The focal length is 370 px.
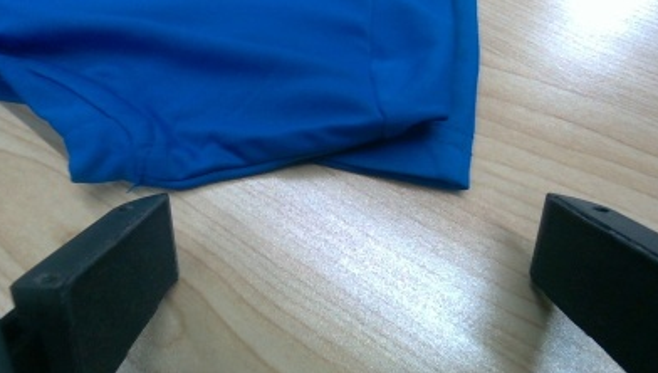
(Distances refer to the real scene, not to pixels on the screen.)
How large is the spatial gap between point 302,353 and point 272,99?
2.96 inches

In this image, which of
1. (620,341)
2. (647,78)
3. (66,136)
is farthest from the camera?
(647,78)

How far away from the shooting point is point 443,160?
0.112 meters

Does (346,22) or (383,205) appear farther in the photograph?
(346,22)

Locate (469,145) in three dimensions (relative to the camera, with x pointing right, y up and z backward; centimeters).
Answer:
(4.4, 1.3, -11.5)

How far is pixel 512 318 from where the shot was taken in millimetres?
96

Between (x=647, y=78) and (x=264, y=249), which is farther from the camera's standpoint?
(x=647, y=78)

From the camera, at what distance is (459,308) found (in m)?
0.097

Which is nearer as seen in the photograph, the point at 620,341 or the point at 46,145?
the point at 620,341

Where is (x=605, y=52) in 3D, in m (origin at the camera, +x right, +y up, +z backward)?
(0.099, 0.048, -0.132)

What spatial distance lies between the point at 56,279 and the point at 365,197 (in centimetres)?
7.7

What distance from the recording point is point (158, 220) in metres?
0.076

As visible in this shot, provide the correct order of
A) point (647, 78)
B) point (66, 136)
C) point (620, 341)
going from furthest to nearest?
point (647, 78), point (66, 136), point (620, 341)

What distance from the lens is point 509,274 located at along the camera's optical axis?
0.331 feet

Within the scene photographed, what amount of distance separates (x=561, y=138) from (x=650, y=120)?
0.103 ft

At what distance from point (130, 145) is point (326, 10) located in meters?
0.082

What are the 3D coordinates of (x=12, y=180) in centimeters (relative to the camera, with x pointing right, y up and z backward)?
(-9.8, 0.2, -11.0)

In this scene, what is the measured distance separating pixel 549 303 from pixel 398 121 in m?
0.064

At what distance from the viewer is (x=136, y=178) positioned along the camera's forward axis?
10.4cm

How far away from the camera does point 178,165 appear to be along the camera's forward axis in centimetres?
11.0

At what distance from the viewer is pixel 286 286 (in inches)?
3.86

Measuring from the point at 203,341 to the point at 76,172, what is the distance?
0.190 feet

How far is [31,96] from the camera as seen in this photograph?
0.111m
